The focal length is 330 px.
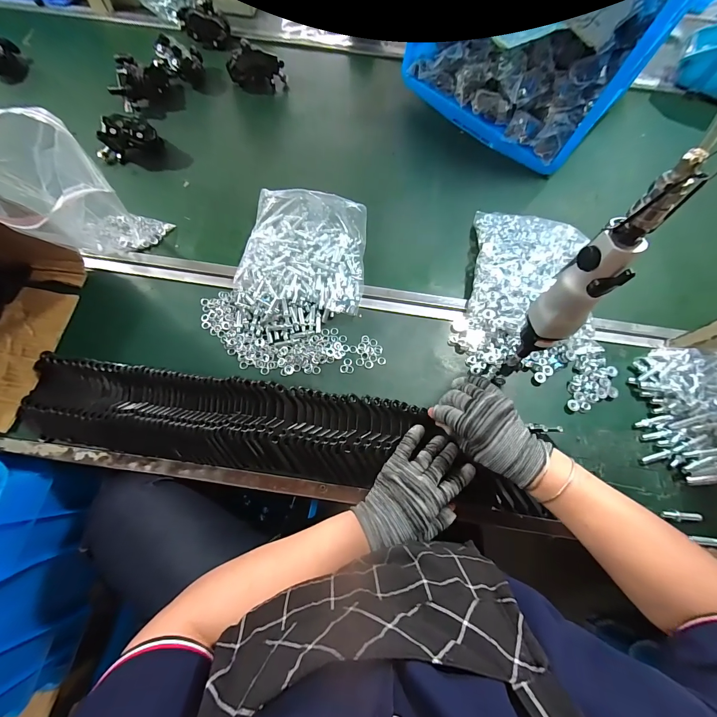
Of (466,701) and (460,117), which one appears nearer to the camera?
(466,701)

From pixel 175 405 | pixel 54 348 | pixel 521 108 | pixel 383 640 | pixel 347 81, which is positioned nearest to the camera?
pixel 383 640

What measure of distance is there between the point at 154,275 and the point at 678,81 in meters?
1.165

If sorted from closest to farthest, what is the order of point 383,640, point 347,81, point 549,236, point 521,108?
point 383,640
point 549,236
point 521,108
point 347,81

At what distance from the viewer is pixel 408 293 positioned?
0.530 meters

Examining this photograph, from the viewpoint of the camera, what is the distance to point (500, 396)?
1.252 feet

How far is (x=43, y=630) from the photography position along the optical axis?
19.83 inches

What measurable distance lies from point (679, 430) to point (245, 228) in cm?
73.2

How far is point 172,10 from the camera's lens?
774 millimetres

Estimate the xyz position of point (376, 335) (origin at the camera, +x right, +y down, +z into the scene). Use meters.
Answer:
(0.029, -0.036, 0.511)

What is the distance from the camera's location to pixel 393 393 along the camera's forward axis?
1.588 feet

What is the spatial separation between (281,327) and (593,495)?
17.13 inches

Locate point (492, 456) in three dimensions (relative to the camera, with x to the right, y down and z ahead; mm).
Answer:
(149, 109, 361)

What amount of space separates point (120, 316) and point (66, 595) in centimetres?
46.4

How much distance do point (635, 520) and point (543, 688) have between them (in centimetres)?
21.3

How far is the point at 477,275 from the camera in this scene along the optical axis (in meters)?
0.528

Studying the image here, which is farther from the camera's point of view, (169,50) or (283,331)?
(169,50)

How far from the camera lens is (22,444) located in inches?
17.41

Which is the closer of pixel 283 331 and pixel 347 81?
pixel 283 331

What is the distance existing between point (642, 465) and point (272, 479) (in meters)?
0.509

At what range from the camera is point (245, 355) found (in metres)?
0.489

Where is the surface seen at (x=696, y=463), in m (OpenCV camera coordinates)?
(0.453, 0.140, 0.438)

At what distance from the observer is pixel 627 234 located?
0.893 feet
